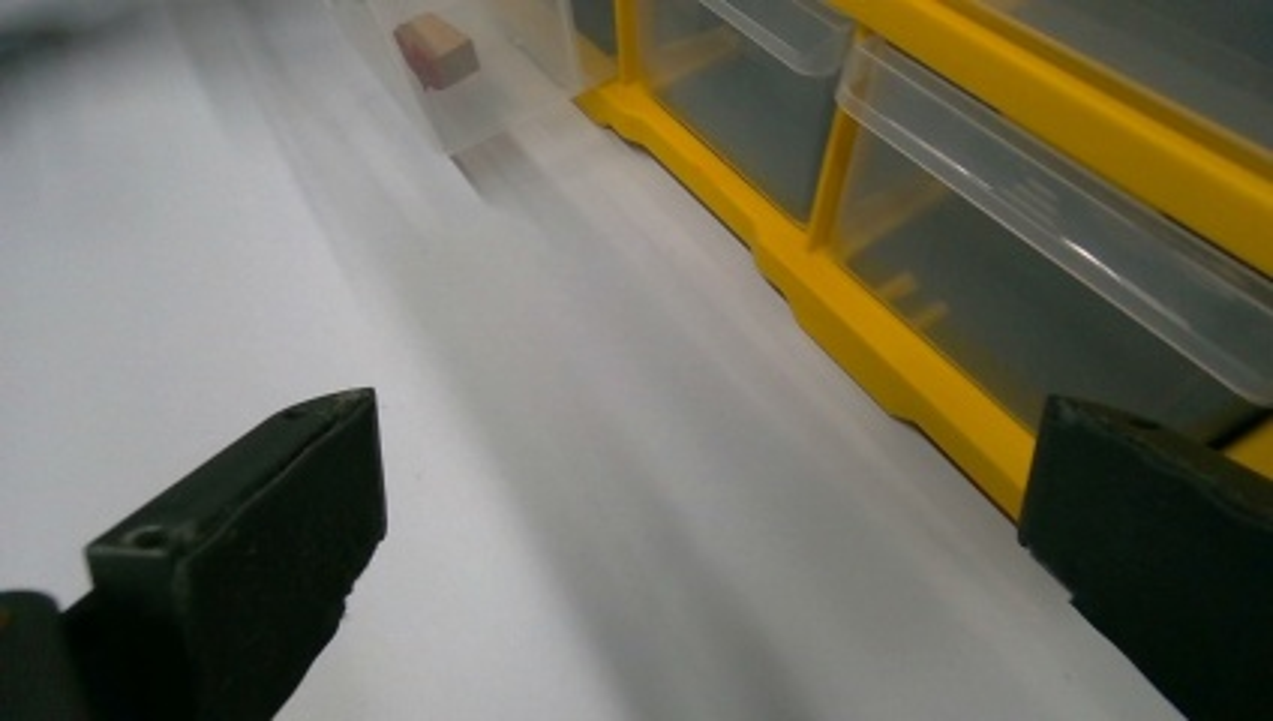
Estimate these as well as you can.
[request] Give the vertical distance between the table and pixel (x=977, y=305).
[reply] 51 millimeters.
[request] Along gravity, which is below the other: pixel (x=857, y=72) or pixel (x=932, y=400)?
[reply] Pixel (x=932, y=400).
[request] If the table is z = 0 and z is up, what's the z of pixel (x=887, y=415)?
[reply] 0 millimeters.
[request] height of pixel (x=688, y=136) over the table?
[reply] 25 millimeters.
